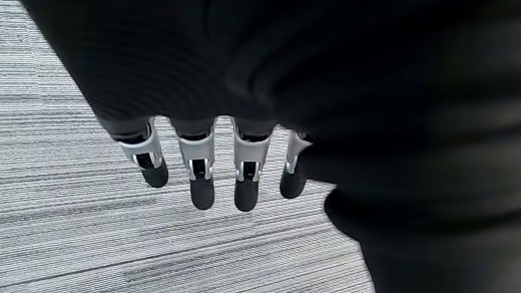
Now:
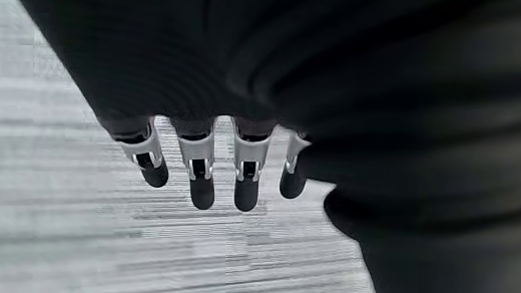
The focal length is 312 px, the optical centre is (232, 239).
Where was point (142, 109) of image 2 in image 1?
on the gripper
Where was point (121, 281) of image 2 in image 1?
[145, 244]
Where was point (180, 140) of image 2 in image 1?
on the gripper
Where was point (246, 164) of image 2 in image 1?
on the gripper
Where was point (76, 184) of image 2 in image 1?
[88, 156]
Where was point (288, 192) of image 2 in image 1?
on the gripper
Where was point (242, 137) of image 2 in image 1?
on the gripper
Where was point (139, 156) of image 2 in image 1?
on the gripper
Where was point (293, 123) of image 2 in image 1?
on the gripper
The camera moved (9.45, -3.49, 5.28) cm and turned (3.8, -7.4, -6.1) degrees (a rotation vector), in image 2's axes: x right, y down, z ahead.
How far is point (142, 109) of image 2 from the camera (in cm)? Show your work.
In image 1: it moves with the camera, so can't triangulate
Estimated depth ≈ 8.9 cm
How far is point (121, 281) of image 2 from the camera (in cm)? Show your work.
In image 1: (145, 244)
Lens distortion: small
With the camera's turn undone = (145, 244) rotated by (-3.8, 7.4, 6.1) degrees = (186, 257)
Parallax in x = 186 − 121 = 65 px
Pixels from centre = 186 − 232 = -46 px
Depth = (focal length × move right − pixels from centre × move ahead) ÷ parallax = (312 × 9.45 − (-46) × 5.28) ÷ 65 = (2948.4 − (-242.88)) ÷ 65 = 3191.28 ÷ 65 = 49.1 cm
